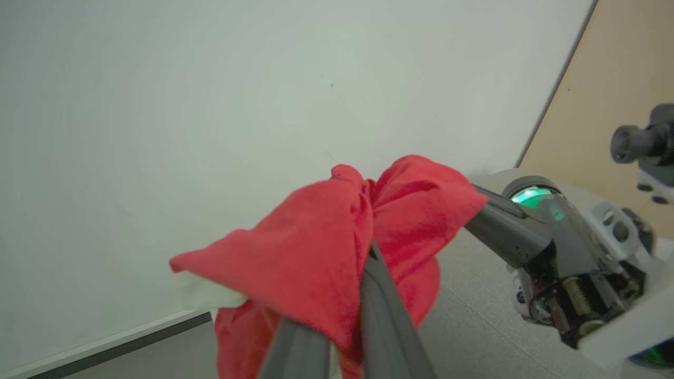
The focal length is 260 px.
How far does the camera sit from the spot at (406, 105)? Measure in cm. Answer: The camera is 73.2 centimeters from the spot at (406, 105).
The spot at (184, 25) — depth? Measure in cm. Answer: Looks like 37.3 centimeters.
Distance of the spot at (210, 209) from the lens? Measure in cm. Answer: Depth: 53.7 centimeters.
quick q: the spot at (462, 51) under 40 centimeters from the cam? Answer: No
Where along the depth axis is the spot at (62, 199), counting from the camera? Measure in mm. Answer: The spot at (62, 199) sits about 378 millimeters away.
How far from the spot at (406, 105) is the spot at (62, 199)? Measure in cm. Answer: That's roughly 77.1 centimeters.
